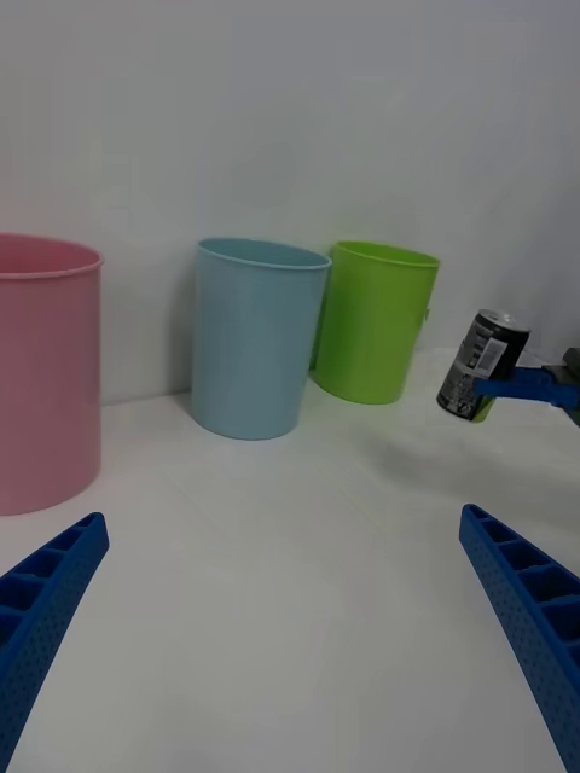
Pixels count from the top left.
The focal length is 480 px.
check: width of the light blue bin @ (x=254, y=326) < 30 centimetres? Reply YES or NO.

YES

What's the range from the camera to the pink bin @ (x=48, y=304)? No need to be exact.

34 centimetres

How long do you think the light blue bin @ (x=254, y=326) is? No need to be exact.

25 centimetres

Checking: how far is the pink bin @ (x=48, y=304) from the can @ (x=492, y=344)? No need to be exact.

38 centimetres

How much distance separates the camera from the can? No need to be exact.

44 centimetres

